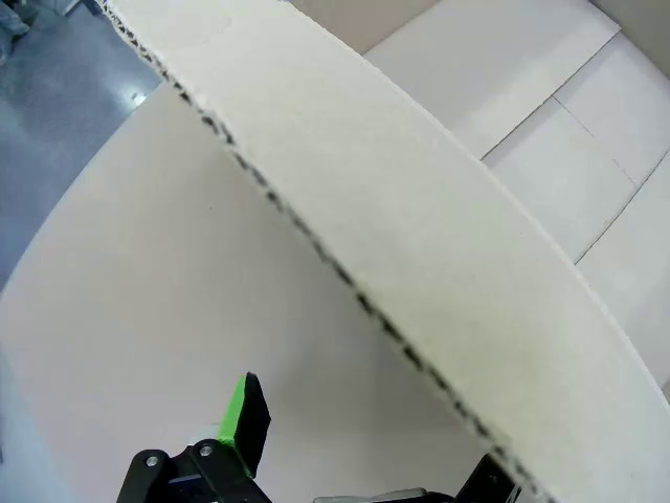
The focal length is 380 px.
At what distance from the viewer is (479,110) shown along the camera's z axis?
0.247 m

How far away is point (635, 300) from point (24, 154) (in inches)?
99.53

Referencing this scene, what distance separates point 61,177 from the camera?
144.3 centimetres

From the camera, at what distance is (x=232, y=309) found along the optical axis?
0.269 metres

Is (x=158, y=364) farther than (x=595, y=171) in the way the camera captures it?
Yes

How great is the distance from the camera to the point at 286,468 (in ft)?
0.818

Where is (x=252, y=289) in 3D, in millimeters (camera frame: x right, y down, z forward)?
(-63, 16, 267)

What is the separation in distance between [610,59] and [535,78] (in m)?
0.088

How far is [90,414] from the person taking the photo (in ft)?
0.947

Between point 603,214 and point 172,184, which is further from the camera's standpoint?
point 172,184

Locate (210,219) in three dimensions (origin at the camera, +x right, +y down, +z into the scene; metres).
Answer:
(-0.100, -0.037, 0.280)

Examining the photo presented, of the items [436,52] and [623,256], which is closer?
[623,256]

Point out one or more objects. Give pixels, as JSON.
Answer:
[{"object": "open brown cardboard box", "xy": [440, 241]}]

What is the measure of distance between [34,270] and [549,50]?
0.550 meters

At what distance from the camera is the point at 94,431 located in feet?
0.940

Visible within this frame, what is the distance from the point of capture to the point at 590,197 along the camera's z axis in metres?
0.226

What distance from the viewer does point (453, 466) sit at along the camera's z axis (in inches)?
8.96
